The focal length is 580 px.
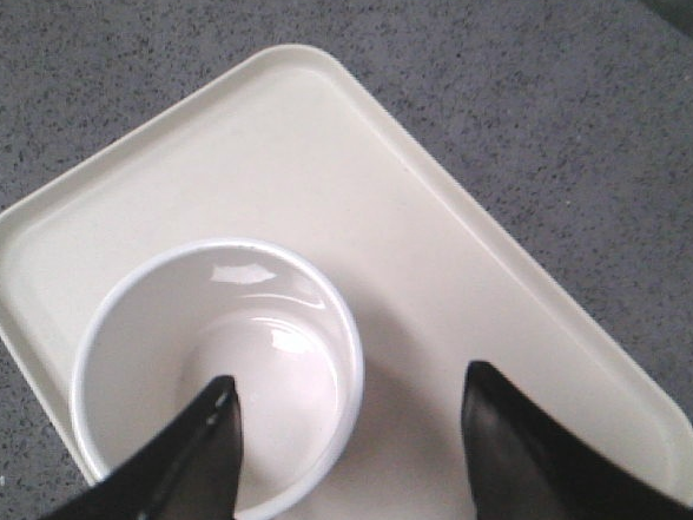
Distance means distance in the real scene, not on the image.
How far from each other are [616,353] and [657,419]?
0.03 m

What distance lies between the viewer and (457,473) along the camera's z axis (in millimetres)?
263

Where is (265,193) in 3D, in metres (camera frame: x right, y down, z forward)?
(-0.043, -0.035, 0.311)

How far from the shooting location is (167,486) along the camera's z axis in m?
0.07

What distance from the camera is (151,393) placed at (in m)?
0.24

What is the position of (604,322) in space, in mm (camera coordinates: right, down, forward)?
(127, 31, 289)

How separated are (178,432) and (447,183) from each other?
23.6 cm

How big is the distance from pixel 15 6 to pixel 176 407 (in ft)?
0.89

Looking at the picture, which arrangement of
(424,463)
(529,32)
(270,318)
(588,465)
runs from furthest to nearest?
1. (529,32)
2. (270,318)
3. (424,463)
4. (588,465)

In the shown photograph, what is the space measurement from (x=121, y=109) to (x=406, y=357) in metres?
0.21

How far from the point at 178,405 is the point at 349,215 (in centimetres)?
12.6

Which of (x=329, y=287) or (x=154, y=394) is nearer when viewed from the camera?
(x=329, y=287)

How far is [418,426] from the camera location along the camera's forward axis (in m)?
0.27

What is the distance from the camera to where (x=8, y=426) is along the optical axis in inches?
10.82

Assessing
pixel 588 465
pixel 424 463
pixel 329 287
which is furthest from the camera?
pixel 424 463

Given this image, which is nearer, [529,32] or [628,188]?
[628,188]

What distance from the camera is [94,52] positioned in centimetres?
34.5

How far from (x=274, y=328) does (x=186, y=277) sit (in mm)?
74

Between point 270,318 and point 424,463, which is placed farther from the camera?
point 270,318

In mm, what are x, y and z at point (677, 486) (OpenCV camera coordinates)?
(144, 99, 257)

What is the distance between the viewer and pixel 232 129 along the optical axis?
0.33 meters

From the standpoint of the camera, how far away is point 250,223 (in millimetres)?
306

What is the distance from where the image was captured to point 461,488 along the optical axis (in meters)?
0.26
